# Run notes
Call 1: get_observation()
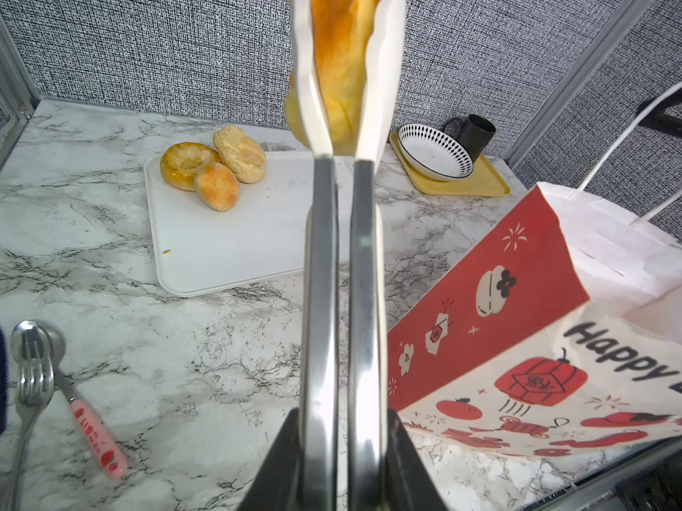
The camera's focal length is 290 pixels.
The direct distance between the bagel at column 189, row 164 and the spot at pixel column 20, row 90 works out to 0.338 metres.
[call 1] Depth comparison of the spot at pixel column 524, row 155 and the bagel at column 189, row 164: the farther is the spot at pixel column 524, row 155.
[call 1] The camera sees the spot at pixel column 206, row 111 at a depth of 0.596 metres.
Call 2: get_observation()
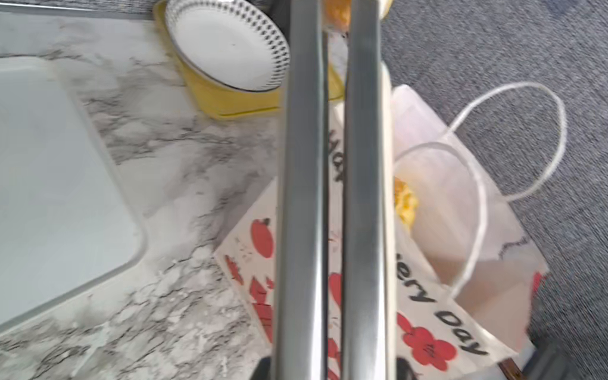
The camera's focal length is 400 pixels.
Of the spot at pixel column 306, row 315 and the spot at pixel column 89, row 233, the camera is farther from the spot at pixel column 89, row 233.
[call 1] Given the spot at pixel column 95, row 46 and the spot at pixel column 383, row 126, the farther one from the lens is the spot at pixel column 95, row 46.
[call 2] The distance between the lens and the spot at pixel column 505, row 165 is 0.726 metres.
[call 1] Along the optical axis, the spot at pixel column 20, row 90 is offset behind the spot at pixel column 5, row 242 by 0.149 metres.
